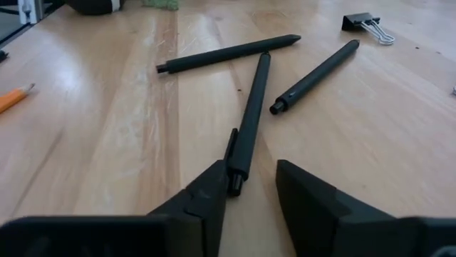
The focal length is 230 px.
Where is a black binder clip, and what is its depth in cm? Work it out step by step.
Location: (358, 21)
Opposite edges: (343, 17), (385, 32)
Size in the image = √((385 - 343)² + (32 - 17)²) = 45 px
Real size ≈ 4.2 cm
Distance = focal length · real size / size in the image = 230 · 4.2 / 45 = 21.5 cm
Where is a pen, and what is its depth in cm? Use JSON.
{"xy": [200, 60], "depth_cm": 18.6}
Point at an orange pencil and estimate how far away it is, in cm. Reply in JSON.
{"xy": [10, 99], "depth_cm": 15.7}
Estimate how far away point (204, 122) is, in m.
0.142
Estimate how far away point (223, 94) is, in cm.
16.3
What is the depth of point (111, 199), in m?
0.105
